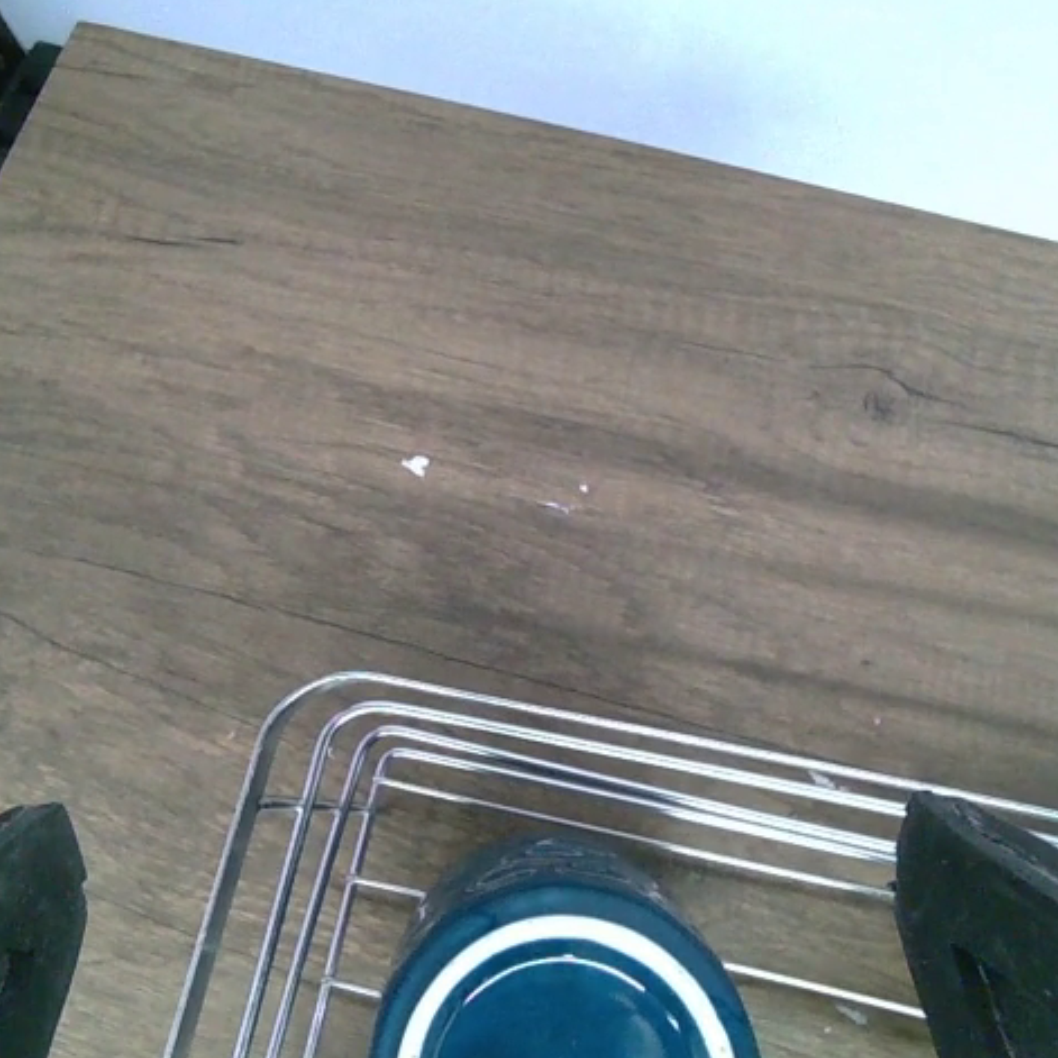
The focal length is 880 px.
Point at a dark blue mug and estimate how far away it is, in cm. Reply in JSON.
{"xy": [546, 953], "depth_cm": 17.9}
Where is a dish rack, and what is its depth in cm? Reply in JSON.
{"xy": [380, 773], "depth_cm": 30.0}
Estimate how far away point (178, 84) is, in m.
0.39
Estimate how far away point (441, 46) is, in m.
0.35
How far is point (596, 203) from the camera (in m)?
0.36
